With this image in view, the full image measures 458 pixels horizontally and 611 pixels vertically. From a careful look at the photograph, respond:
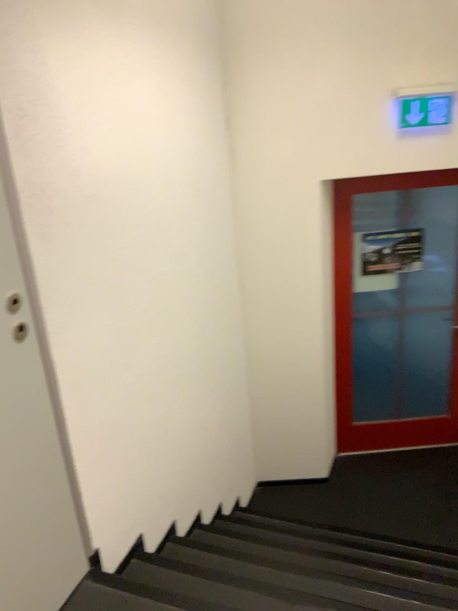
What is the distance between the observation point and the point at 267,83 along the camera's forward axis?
9.12 feet

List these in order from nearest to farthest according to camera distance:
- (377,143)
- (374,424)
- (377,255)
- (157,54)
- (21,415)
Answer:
(21,415)
(157,54)
(377,143)
(377,255)
(374,424)

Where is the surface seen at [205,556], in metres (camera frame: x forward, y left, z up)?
(2.19, 0.10, -1.10)

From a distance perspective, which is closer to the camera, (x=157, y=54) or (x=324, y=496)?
(x=157, y=54)

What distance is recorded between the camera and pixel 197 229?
2.43m

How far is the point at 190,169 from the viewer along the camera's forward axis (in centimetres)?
231

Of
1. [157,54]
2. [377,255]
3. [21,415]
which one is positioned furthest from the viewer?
[377,255]

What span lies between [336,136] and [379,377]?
70.4 inches

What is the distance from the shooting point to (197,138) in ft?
7.77

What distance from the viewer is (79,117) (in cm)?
157

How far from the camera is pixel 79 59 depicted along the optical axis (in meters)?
1.56

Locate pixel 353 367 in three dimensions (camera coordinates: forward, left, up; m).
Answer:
(3.70, -0.90, -0.50)

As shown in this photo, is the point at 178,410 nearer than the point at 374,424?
Yes

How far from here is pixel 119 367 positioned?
1.86 m

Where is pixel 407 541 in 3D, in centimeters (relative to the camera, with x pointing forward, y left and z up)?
(282, -99, -134)

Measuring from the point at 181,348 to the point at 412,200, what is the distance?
195 centimetres

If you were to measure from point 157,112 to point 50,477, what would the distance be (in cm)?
137

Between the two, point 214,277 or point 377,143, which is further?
point 377,143

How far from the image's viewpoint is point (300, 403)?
3.43m

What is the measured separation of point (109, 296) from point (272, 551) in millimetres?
1475

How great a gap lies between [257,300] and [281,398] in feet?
2.37

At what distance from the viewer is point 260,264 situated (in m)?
3.10

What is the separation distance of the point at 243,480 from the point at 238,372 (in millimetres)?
708
